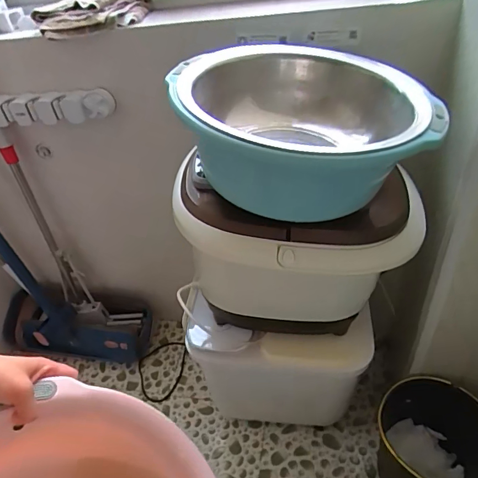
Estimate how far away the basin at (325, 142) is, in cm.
59.8
